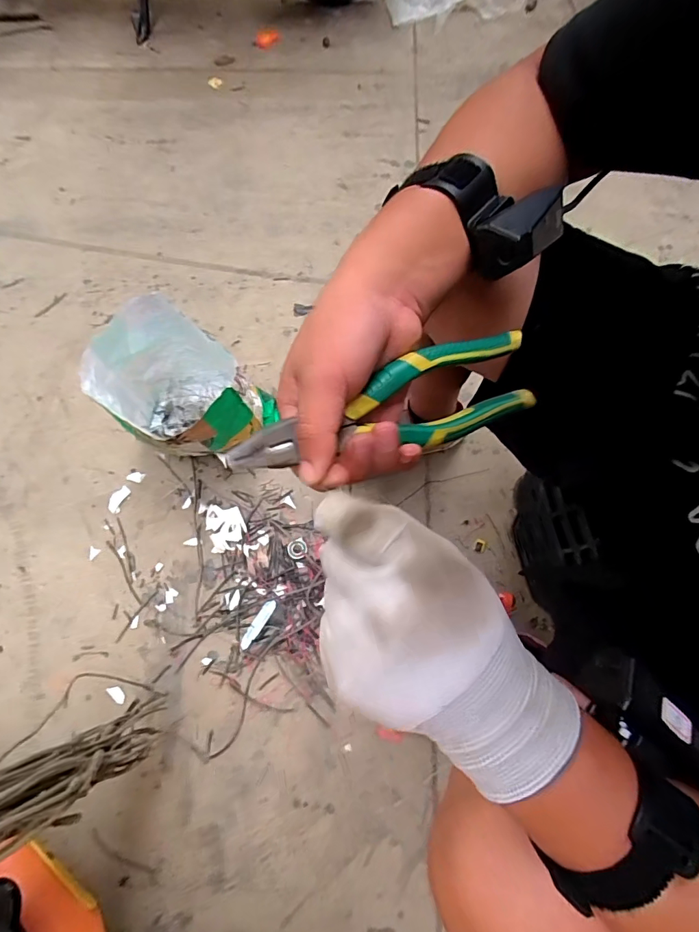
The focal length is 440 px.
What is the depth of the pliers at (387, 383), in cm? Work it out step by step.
Edge pixels: (220, 456), (514, 350)
Actual size across the line of sight ≈ 19.4 cm
Apparent size = √((514 - 220)² + (456 - 350)²) = 313 px
Depth = focal length · actual size / apparent size = 440 · 19.4 / 313 = 27.3 cm
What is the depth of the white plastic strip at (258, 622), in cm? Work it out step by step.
Edge pixels: (274, 600), (241, 650)
Actual size across the line of sight ≈ 10.3 cm
Apparent size = √((274 - 241)² + (650 - 600)²) = 60 px
Depth = focal length · actual size / apparent size = 440 · 10.3 / 60 = 75.5 cm
